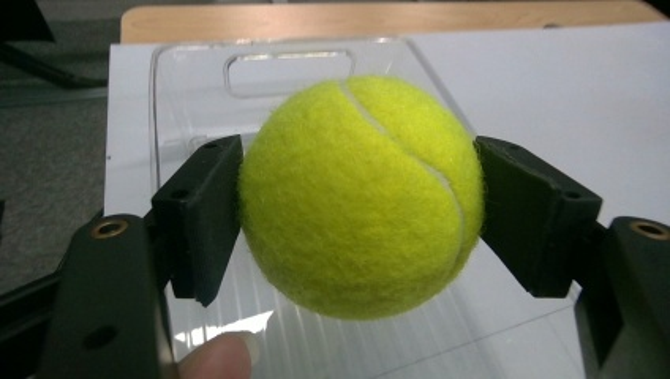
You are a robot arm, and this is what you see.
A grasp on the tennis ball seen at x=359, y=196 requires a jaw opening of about 6 cm.
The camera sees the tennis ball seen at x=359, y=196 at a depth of 6 cm.
